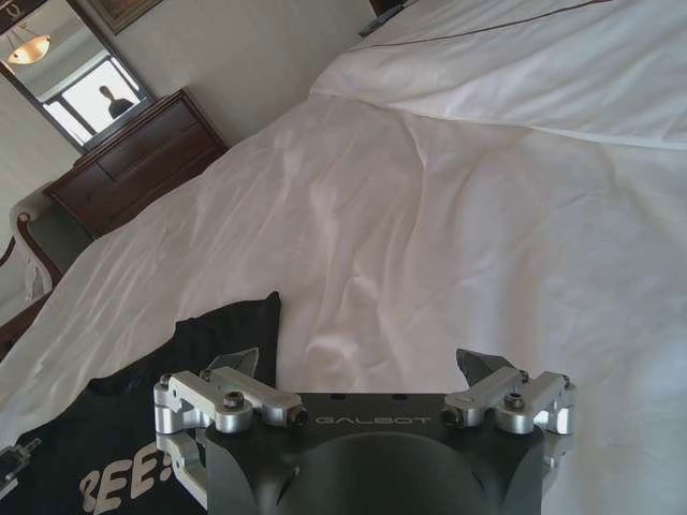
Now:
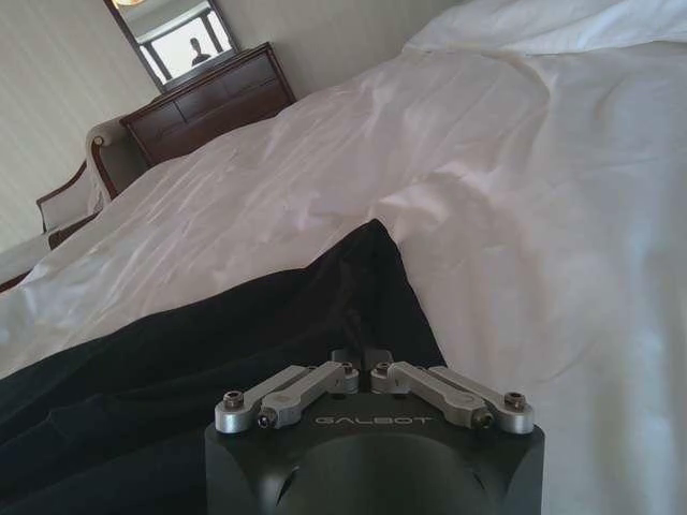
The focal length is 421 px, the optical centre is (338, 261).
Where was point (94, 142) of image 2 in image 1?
[20, 219]
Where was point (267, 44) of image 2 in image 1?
[181, 91]
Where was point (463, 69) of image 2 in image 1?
[357, 133]
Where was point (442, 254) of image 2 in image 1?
[344, 370]
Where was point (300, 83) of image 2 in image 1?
[222, 121]
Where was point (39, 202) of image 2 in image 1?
out of view
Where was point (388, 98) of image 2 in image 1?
[296, 169]
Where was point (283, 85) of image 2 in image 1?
[206, 128]
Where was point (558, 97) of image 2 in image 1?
[428, 184]
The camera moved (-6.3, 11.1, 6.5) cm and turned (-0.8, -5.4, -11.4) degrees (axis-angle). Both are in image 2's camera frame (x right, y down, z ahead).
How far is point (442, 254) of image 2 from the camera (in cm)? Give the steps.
In image 1: (344, 370)
Lens distortion: small
With the camera's turn undone = (344, 370) rotated by (0.8, 5.4, 11.4) degrees = (362, 367)
Disparity in y = 367 - 254 = 113 px
Pixels from centre = 367 - 261 = 106 px
Depth = (focal length * move down - pixels from centre * move ahead) / disparity = (421 * 11.1 - 106 * 6.5) / 113 = (4673.1 - 689) / 113 = 3984.1 / 113 = 35.3 cm
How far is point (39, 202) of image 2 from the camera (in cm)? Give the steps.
In image 1: out of view, so can't triangulate
Estimated depth ≈ 341.6 cm
